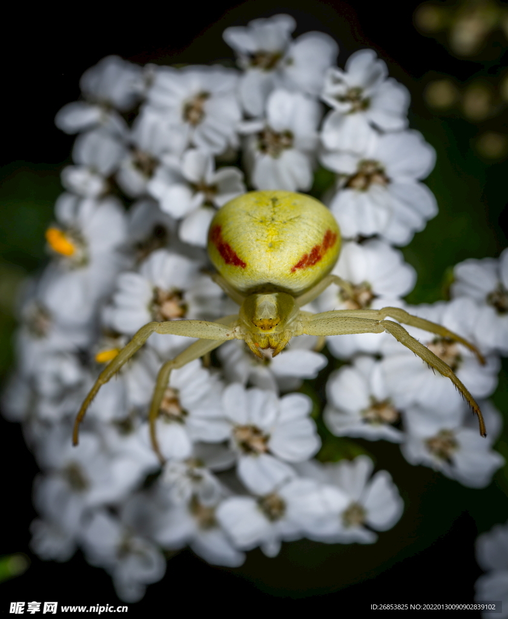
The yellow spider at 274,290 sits 4.6 centimeters from the camera.
